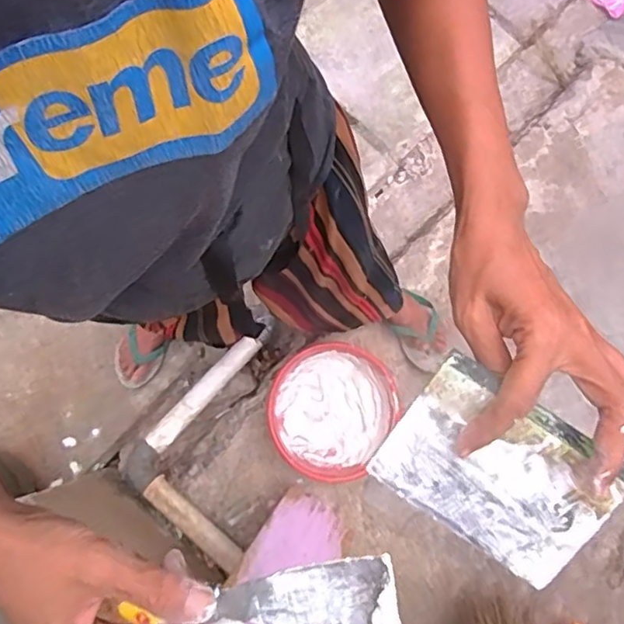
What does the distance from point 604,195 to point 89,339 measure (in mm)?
1200

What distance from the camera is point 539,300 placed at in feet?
1.015

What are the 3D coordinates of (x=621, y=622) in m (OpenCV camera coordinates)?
(0.601, 0.597, 1.207)

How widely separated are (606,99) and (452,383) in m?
1.306

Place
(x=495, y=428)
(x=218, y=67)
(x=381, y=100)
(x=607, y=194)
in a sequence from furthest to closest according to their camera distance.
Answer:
(x=381, y=100), (x=607, y=194), (x=495, y=428), (x=218, y=67)

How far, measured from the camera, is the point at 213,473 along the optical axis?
1228 mm

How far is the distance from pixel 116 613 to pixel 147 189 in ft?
0.706

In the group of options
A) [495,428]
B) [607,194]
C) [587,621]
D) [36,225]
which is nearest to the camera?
[36,225]

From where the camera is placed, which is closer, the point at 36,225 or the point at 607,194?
the point at 36,225

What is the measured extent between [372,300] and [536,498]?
2.741ft

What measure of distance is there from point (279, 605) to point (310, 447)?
907 millimetres

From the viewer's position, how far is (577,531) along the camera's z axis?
0.331 meters

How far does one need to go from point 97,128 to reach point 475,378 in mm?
221

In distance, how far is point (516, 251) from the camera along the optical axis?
0.325m

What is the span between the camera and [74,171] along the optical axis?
25.6cm

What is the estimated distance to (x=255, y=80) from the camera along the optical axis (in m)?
0.251

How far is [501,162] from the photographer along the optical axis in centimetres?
34.6

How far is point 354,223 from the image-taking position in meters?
0.703

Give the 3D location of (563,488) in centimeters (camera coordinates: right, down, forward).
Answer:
(13.4, 9.3, 32.6)

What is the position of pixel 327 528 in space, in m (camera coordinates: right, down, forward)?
(0.031, 0.398, 1.156)

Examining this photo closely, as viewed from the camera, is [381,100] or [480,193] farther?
[381,100]

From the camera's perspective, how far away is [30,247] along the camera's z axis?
0.270m

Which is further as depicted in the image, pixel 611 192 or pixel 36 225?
pixel 611 192
